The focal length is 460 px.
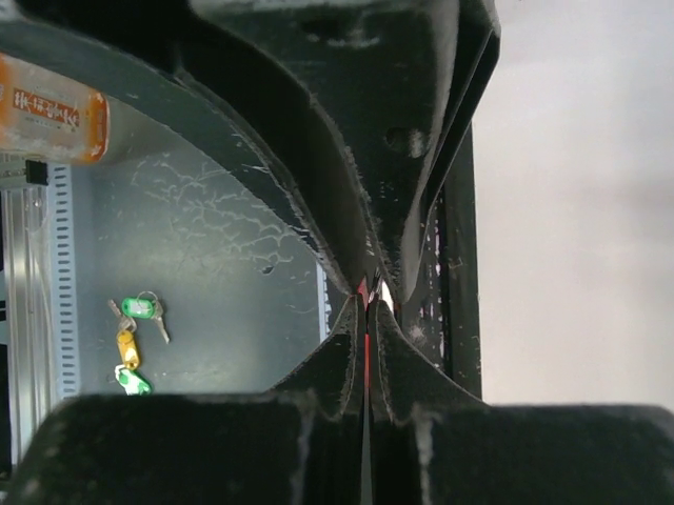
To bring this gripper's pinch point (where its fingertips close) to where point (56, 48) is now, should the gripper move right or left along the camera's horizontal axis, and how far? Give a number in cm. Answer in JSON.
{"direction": "left", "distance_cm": 4.5}

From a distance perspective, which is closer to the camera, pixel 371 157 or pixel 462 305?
pixel 371 157

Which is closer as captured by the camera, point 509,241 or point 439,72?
point 439,72

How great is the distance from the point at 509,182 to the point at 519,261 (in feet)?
0.25

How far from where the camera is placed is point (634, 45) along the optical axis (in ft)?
1.24

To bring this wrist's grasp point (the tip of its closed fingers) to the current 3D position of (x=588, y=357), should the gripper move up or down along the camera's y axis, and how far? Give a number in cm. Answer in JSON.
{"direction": "down", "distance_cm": 7.8}

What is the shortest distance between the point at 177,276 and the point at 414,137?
1.692 feet

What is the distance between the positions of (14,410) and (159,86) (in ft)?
2.44

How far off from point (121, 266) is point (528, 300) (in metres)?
0.47

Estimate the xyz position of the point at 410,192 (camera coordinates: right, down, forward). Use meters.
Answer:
(0.014, -0.012, 0.086)

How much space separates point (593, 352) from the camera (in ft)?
1.28

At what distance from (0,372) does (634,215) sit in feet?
2.74

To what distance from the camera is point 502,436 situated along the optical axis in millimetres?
31

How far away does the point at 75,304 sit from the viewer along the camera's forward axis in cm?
60.2

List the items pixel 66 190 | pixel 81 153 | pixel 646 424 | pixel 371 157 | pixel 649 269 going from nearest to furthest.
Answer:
pixel 646 424 < pixel 371 157 < pixel 649 269 < pixel 81 153 < pixel 66 190

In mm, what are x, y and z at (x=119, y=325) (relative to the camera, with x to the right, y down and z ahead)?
(-265, 90, 576)

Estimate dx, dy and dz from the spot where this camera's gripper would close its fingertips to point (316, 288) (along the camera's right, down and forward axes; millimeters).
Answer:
(-31, 21, 332)

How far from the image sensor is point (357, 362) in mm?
90

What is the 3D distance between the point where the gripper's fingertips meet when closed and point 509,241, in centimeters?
30.9

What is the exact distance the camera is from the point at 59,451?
32 mm

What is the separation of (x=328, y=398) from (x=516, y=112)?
410 mm

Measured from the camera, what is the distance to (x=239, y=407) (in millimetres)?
33

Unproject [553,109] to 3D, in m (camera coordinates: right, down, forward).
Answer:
(0.199, -0.131, 0.401)

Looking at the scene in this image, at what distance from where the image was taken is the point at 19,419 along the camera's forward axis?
640mm

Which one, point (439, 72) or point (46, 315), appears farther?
point (46, 315)

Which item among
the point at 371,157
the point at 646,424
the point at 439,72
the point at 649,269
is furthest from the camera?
the point at 649,269

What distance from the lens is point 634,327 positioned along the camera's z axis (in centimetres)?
37.9
